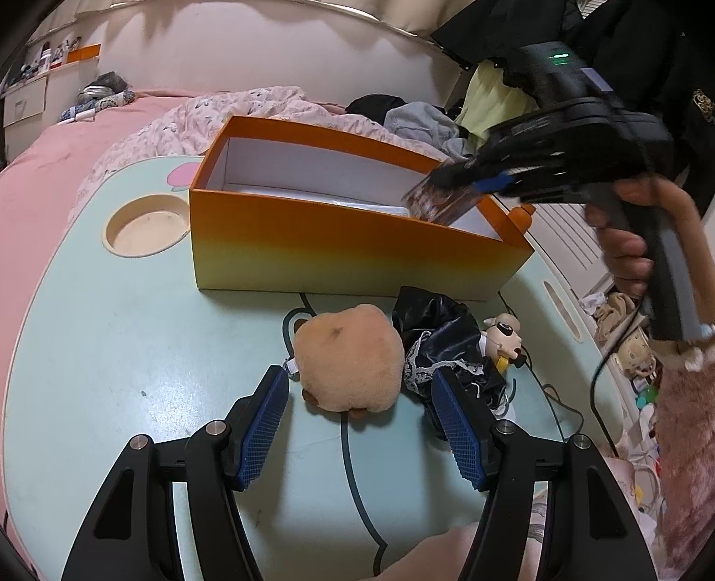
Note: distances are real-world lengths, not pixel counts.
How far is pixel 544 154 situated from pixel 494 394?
0.453ft

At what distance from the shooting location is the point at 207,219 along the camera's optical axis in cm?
11.7

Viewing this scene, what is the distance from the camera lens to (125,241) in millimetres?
153

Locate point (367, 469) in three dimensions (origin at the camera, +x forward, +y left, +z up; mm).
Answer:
(116, -5, -86)

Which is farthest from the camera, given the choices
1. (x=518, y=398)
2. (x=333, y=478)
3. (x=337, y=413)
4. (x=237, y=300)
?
(x=518, y=398)

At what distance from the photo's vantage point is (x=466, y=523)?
10.5 cm

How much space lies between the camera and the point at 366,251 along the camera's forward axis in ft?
0.52

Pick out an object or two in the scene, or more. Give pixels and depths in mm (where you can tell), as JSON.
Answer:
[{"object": "black lace-trimmed bag", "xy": [441, 346]}, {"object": "tan plush toy", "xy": [348, 356], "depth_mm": 123}, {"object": "pale green table", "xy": [131, 360], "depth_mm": 106}, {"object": "orange box", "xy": [315, 231], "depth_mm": 138}, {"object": "rumpled quilt", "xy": [198, 125], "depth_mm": 602}]

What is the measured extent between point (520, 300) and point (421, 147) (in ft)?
2.93

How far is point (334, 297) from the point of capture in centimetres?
18.3

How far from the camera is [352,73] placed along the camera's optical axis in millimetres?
1038

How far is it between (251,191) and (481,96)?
41.98 inches

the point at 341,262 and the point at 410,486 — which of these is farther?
the point at 341,262

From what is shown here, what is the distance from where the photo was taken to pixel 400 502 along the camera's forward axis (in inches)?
4.24

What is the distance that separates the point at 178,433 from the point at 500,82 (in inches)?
46.85

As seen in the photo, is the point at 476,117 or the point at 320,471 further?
the point at 476,117

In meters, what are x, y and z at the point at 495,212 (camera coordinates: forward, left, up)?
(0.229, -0.126, 0.073)

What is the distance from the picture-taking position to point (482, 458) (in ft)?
0.20
